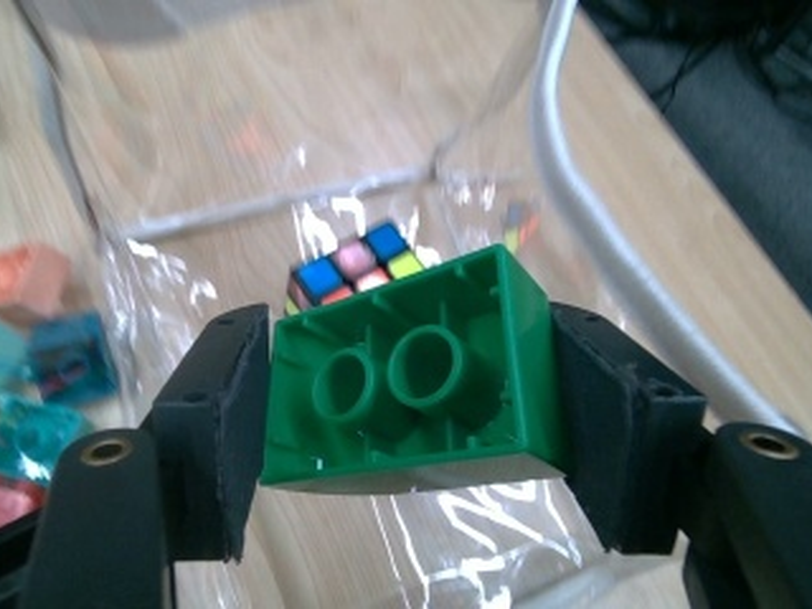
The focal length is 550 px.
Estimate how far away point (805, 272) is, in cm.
122.8
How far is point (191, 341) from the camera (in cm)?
27.8
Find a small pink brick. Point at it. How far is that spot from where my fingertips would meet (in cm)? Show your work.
Where the fingertips would meet: pixel (400, 337), depth ≈ 11.2 cm
Small pink brick: pixel (24, 272), depth ≈ 24.2 cm
Forward = object depth − fingertip depth = 24.2 − 11.2 = 13.0 cm
Right of the fingertips ≈ -15.5 cm
Down from the fingertips ≈ -2.1 cm
Total distance = √(forward² + right² + down²) = √(13.0² + (-15.5)² + (-2.1)²) = 20.3 cm
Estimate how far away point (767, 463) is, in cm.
6.0
